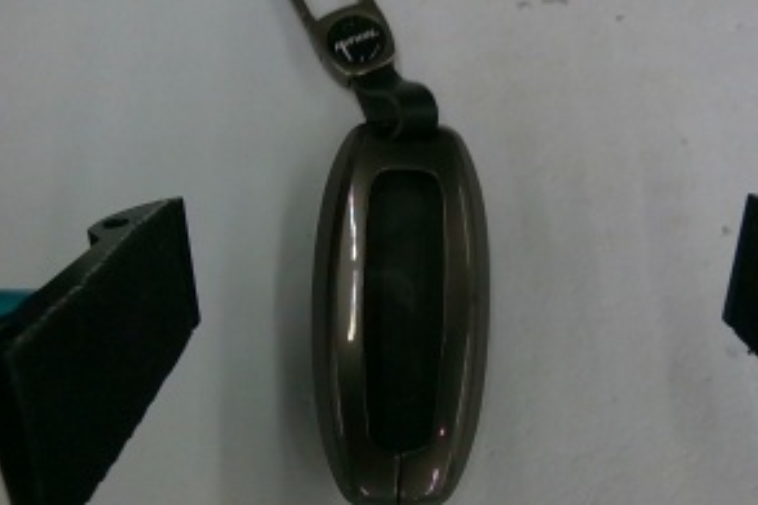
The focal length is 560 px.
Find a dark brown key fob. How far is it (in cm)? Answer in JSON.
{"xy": [400, 313], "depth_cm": 12.8}
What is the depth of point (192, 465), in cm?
13.1
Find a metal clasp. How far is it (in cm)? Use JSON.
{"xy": [339, 14], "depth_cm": 15.8}
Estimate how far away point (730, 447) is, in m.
0.14
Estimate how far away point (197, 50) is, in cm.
15.7
